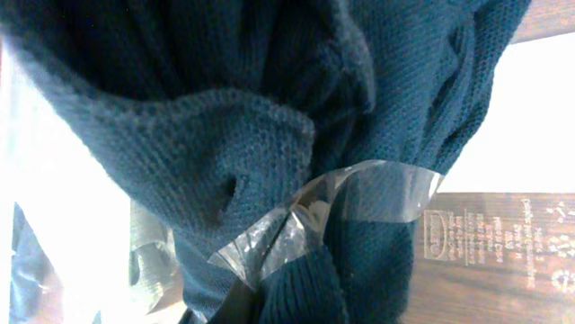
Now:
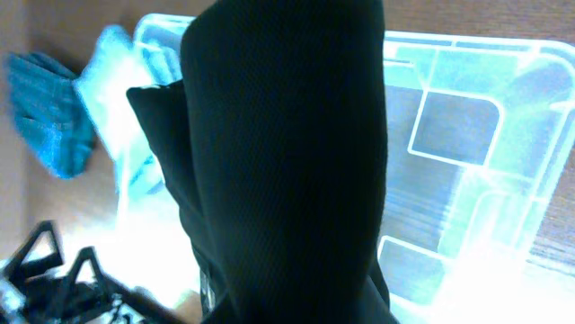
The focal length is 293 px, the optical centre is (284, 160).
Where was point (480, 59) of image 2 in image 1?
out of view
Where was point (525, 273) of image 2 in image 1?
out of view
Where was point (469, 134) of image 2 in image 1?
out of view
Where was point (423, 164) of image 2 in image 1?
out of view
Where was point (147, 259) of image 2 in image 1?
out of view
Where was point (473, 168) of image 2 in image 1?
out of view
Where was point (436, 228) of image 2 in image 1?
out of view
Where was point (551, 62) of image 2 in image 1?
out of view
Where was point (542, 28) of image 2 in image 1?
out of view
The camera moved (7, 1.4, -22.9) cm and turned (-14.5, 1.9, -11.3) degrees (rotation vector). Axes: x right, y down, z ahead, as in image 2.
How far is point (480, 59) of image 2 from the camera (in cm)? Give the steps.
In image 1: out of view, so can't triangulate
Depth ≈ 29.2 cm
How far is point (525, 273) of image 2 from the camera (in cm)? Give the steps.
In image 1: out of view, so can't triangulate
Depth ≈ 28.8 cm
